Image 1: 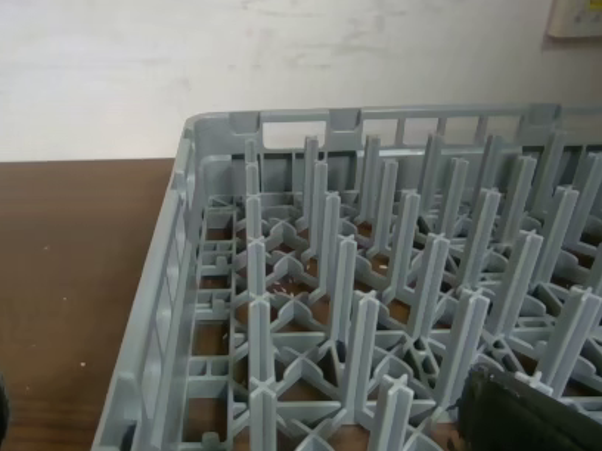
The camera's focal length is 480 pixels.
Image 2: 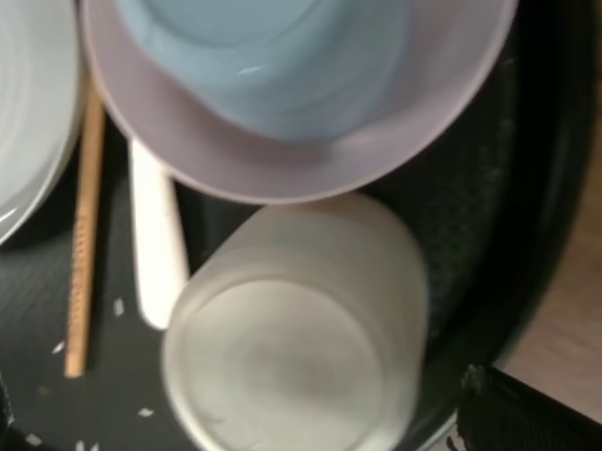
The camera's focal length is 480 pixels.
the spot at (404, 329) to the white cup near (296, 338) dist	2.8 cm.
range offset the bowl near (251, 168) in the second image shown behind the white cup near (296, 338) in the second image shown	5.5 cm.
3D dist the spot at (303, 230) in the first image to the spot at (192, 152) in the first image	12.3 cm.
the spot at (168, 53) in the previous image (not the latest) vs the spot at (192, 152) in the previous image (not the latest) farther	The spot at (168, 53) in the previous image (not the latest).
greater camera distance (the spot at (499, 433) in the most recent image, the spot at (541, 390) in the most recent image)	The spot at (541, 390) in the most recent image.
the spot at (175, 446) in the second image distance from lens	20.7 cm.
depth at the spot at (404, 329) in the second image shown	11.7 cm.
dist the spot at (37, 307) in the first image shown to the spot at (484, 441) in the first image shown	36.1 cm.
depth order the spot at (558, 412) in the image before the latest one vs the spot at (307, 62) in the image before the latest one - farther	The spot at (307, 62) in the image before the latest one.
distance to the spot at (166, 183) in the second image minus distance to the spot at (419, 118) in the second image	4.3 cm.
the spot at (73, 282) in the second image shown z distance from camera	20.0 cm.
